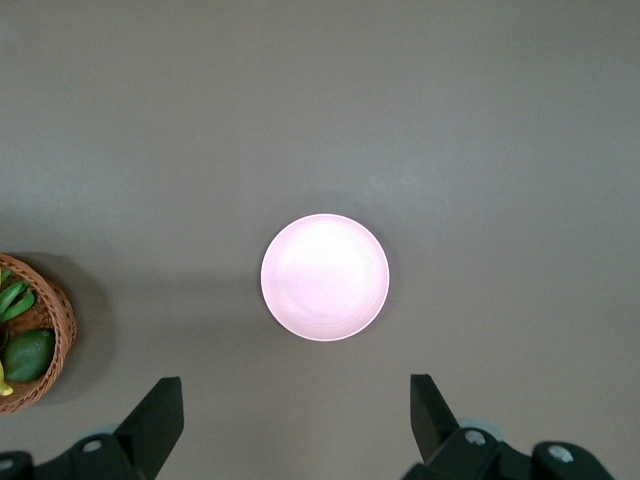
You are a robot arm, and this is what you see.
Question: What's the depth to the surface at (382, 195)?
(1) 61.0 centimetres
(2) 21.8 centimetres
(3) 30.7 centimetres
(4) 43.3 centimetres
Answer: (1) 61.0 centimetres

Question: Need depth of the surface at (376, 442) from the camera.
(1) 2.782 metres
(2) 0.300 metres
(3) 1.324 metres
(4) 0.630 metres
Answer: (4) 0.630 metres

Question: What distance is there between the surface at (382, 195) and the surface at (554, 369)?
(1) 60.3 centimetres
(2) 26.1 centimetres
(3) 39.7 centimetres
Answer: (3) 39.7 centimetres

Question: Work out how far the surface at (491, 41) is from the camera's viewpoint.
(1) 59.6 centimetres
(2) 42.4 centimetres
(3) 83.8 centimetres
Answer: (1) 59.6 centimetres

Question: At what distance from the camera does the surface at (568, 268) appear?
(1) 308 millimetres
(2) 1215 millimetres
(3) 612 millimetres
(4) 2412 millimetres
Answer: (3) 612 millimetres

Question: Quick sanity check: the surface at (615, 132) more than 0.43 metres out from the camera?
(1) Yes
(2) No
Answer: (1) Yes

